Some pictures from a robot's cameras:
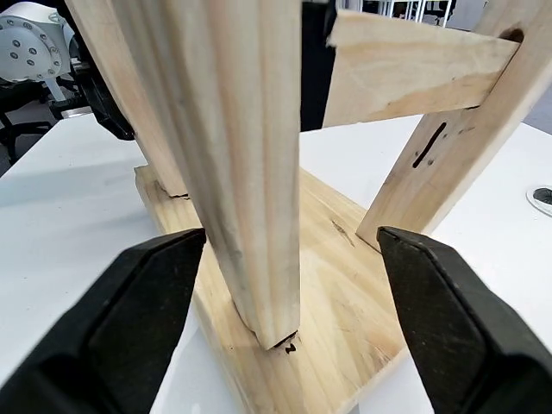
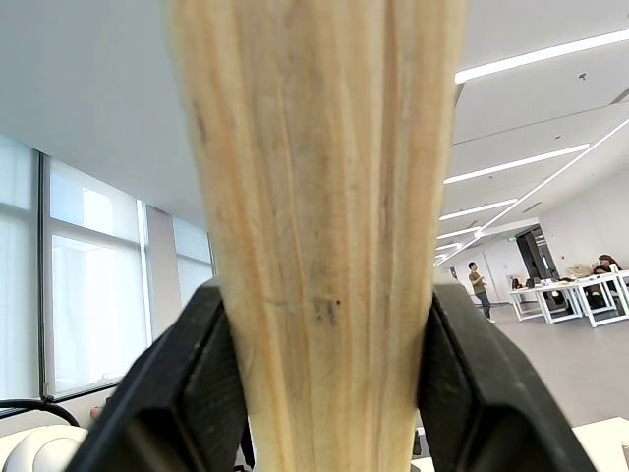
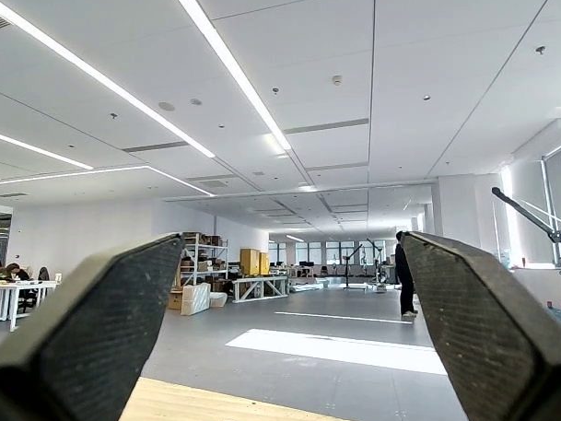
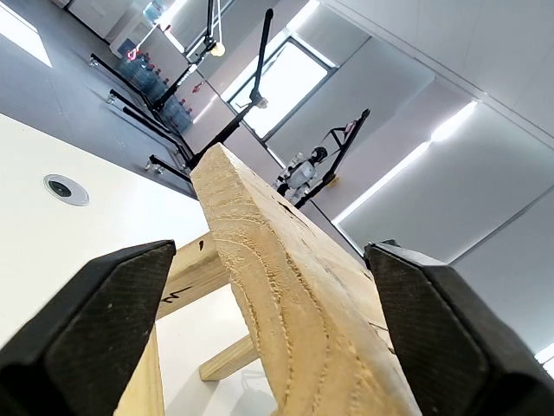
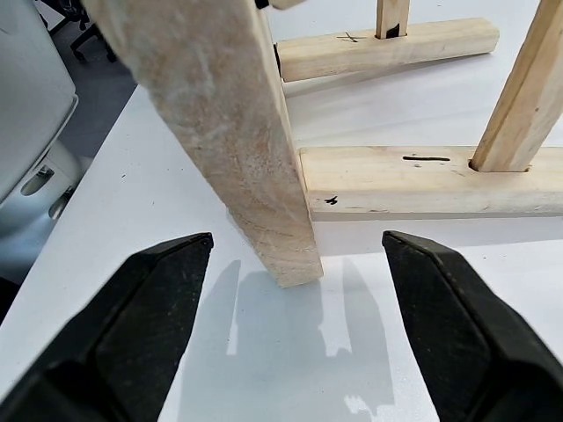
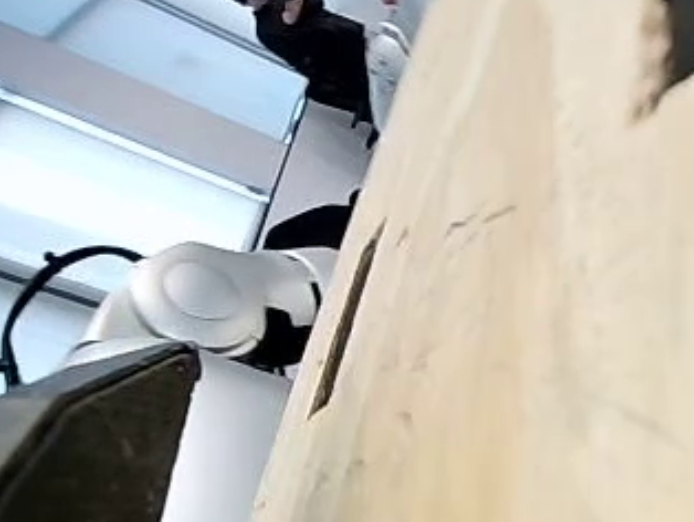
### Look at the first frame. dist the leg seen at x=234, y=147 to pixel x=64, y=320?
0.051 m.

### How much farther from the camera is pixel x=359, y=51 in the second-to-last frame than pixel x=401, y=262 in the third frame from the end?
0.141 m.

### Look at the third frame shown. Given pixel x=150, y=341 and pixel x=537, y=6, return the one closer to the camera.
Pixel x=150, y=341.

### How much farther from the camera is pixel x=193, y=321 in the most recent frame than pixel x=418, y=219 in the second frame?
0.285 m.

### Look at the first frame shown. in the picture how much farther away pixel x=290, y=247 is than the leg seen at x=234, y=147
0.029 m.

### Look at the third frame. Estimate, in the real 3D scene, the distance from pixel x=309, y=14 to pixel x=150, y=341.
2.252 m.

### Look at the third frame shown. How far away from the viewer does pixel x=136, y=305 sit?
0.070 m.

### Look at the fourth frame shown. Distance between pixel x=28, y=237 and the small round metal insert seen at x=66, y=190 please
0.119 m.

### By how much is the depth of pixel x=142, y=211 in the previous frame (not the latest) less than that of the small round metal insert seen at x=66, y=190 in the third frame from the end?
0.193 m.

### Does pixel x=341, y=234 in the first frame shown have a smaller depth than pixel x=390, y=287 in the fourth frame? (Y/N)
N.

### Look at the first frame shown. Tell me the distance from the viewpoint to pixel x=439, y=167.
0.138 m.

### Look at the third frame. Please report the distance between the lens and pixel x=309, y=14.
1.891 m.

